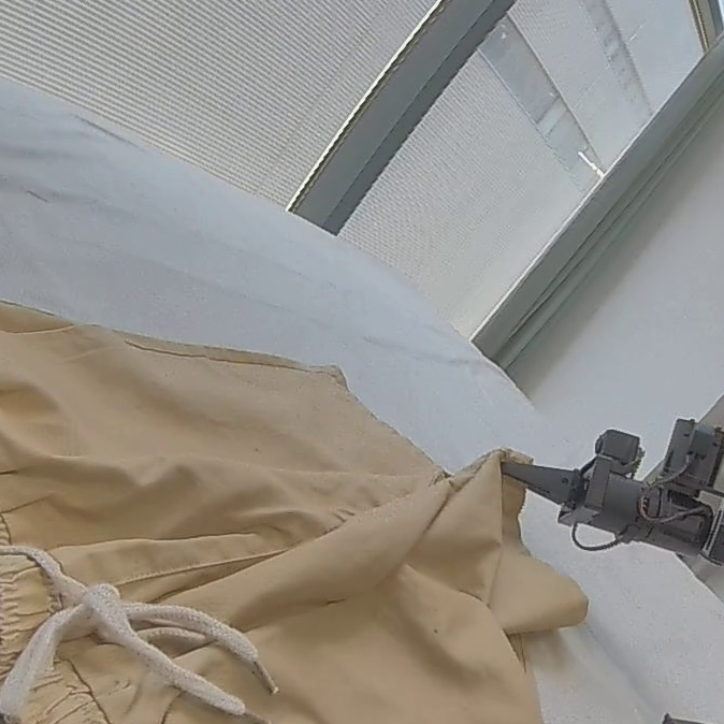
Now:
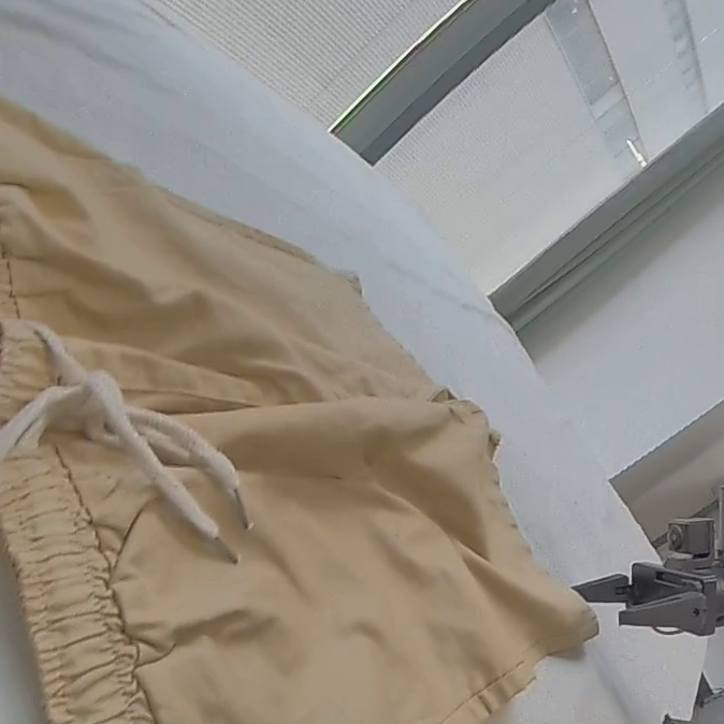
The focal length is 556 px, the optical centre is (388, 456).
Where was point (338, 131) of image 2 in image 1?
[298, 207]
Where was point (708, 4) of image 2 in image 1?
[632, 9]
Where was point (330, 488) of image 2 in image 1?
[348, 616]
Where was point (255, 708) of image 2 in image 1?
out of view
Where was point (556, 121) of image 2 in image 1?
[508, 154]
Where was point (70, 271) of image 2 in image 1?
[49, 477]
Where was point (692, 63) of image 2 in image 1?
[626, 65]
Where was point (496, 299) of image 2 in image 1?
[481, 341]
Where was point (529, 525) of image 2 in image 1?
hidden
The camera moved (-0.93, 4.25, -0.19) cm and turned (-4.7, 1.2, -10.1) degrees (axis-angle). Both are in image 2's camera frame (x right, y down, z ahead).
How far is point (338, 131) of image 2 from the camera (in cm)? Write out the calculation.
In image 1: (298, 207)
Lens distortion: too large to triangulate
Depth by eye: about 143.9 cm
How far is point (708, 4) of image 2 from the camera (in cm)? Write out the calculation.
In image 1: (632, 9)
Lens distortion: too large to triangulate
Depth by eye: about 137.7 cm
